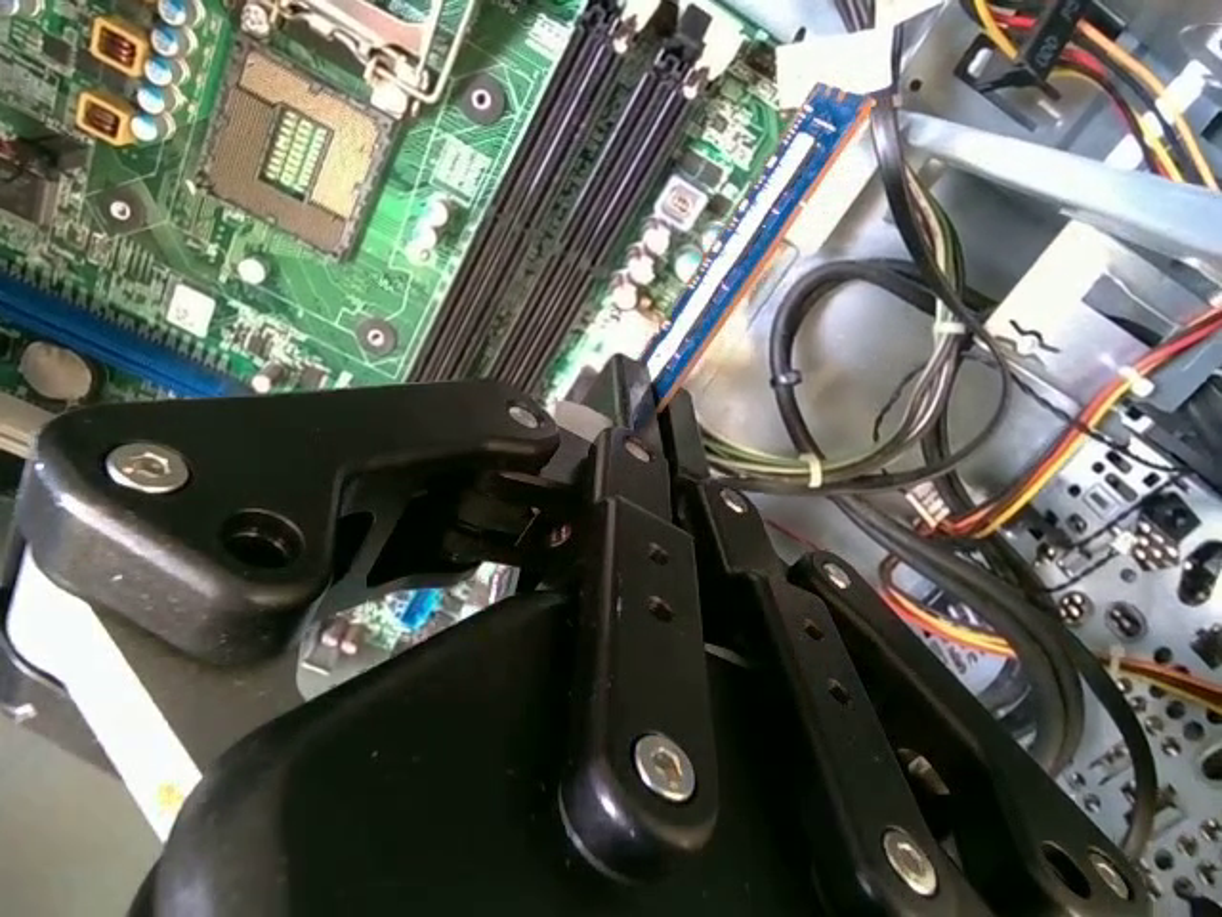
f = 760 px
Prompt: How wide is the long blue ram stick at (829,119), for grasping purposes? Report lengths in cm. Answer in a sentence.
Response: That'd be about 1.1 cm.

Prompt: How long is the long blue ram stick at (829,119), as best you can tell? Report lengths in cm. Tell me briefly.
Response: 6.4 cm end to end.

